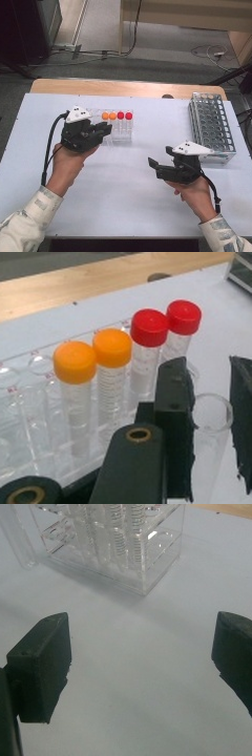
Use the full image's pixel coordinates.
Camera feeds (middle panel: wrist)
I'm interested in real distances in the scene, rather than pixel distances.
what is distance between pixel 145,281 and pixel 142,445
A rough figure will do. about 17 inches
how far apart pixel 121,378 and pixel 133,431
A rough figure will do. about 4 inches
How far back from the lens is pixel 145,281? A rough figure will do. about 19 inches
